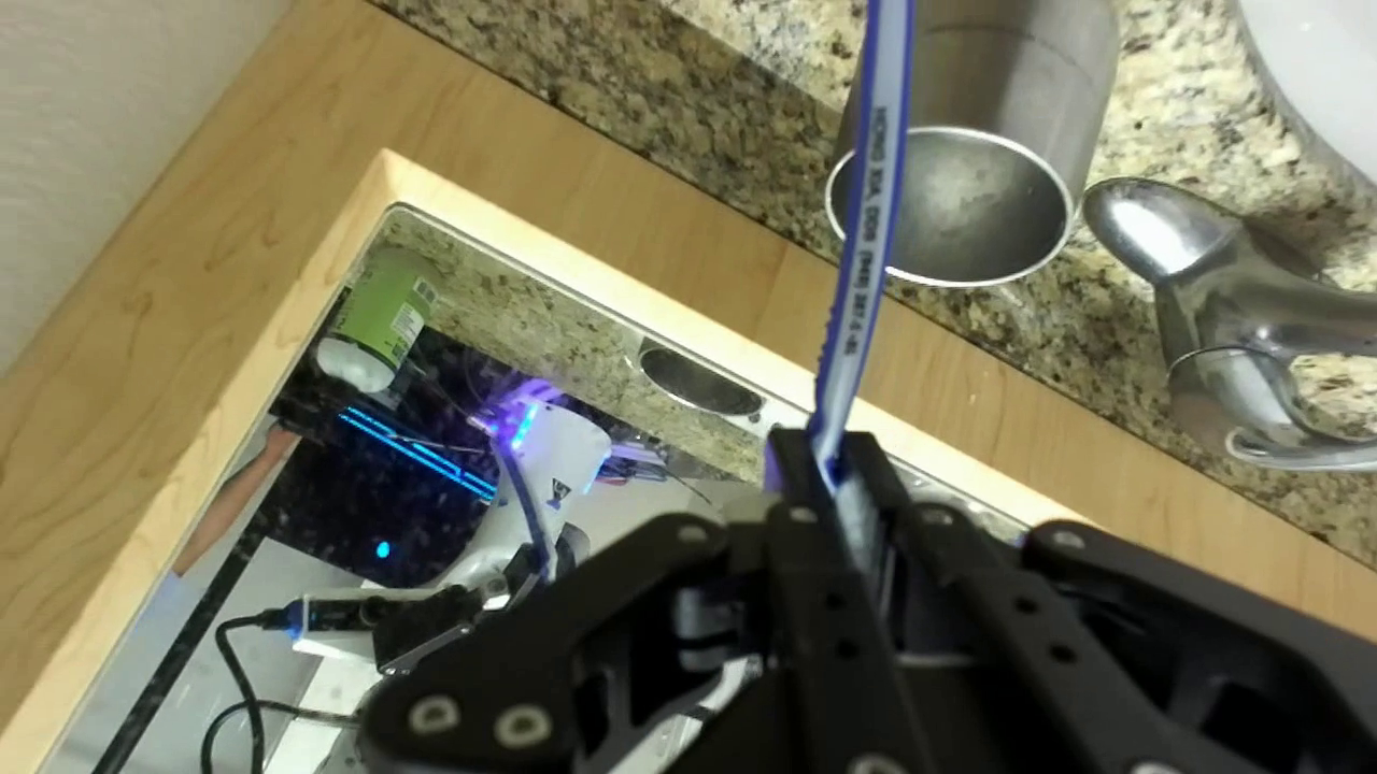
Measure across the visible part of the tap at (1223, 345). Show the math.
True span ≈ 8.0 cm
Edges: (1180, 424), (1272, 257)
Span in pixels = sqrt((1272 - 1180)^2 + (424 - 257)^2) = 191 px
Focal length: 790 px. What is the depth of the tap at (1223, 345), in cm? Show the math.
Depth = focal length * true span / span in pixels = 790 * 8.0 / 191 = 33.1 cm
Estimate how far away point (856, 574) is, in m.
0.104
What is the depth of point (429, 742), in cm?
8.0
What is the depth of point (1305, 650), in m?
0.096
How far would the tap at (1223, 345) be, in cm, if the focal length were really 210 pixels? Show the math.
Depth = focal length * true span / span in pixels = 210 * 8.0 / 191 = 8.8 cm
